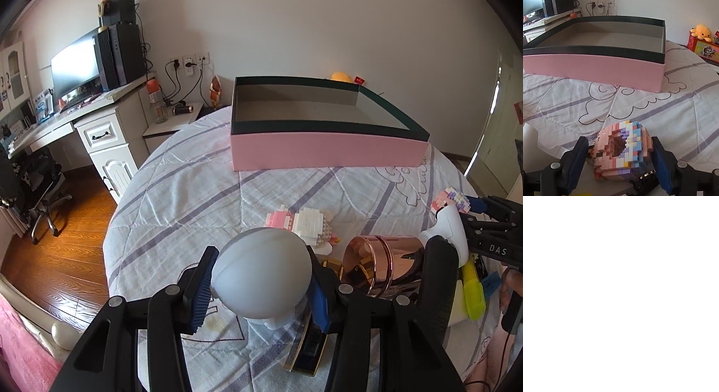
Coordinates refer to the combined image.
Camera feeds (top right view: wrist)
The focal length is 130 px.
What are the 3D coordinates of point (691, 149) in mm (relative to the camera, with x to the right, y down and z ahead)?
(74, 52, 117)

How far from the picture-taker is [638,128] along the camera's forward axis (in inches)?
4.08

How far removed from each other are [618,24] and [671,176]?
15.08 inches

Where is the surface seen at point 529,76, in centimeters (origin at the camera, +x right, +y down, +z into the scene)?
(-18.8, -4.9, 22.9)

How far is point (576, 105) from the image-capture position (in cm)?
16.7

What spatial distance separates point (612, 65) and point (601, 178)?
0.442 feet

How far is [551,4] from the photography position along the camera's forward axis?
0.84 metres

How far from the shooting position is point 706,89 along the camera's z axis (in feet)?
0.60

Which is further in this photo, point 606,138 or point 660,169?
point 606,138

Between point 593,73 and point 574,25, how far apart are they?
28.6 cm

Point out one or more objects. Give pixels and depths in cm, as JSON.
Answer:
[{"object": "white cone", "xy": [527, 148], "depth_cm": 7.6}]

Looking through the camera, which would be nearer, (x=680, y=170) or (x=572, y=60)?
(x=680, y=170)

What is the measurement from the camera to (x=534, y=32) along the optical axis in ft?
2.76

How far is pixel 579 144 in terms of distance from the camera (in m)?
0.09

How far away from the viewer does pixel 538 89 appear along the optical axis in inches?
7.63

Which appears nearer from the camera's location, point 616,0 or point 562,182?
point 562,182

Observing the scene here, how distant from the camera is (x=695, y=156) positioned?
0.11m

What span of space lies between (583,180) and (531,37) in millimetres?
1250
